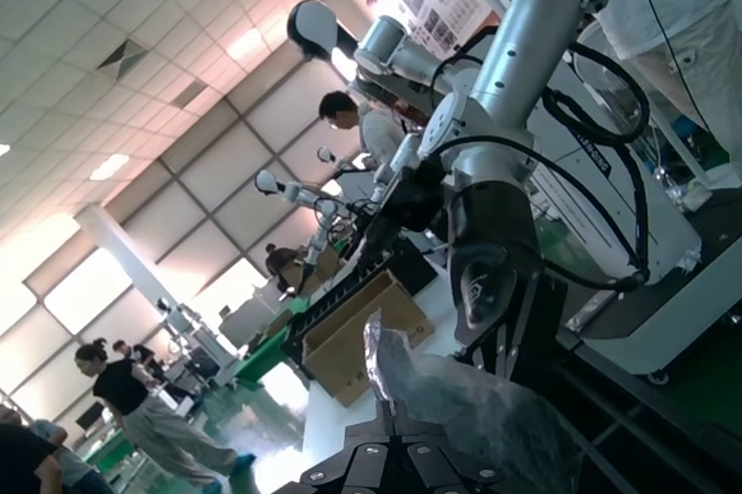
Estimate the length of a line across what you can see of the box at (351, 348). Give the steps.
Real size ≈ 30.8 cm
Edges: (316, 380), (411, 296)
Size in pixels = √((411 − 316)² + (380 − 296)²) = 127 px
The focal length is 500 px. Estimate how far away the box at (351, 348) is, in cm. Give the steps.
Distance = focal length × real size / size in pixels = 500 × 30.8 / 127 = 121.3 cm
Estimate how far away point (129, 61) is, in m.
4.87
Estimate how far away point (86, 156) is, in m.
5.71
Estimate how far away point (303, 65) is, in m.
6.92
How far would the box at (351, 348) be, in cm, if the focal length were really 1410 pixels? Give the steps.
Distance = focal length × real size / size in pixels = 1410 × 30.8 / 127 = 342.0 cm
